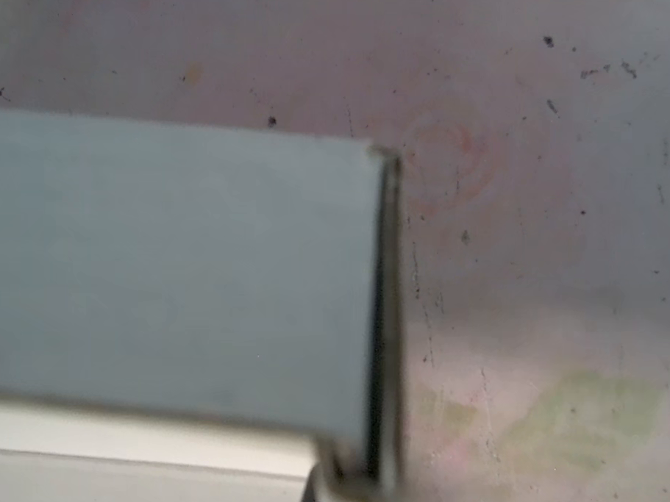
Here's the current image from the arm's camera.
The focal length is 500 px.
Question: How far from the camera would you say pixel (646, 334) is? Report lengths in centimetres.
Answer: 16 cm.

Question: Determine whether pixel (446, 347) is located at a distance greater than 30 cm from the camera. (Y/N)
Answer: N

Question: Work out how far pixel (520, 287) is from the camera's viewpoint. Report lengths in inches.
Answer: Around 6 in.

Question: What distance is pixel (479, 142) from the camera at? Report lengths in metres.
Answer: It's roughly 0.16 m from the lens.

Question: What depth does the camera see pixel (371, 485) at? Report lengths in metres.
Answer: It's roughly 0.09 m from the lens.

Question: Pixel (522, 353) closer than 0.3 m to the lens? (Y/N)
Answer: Y

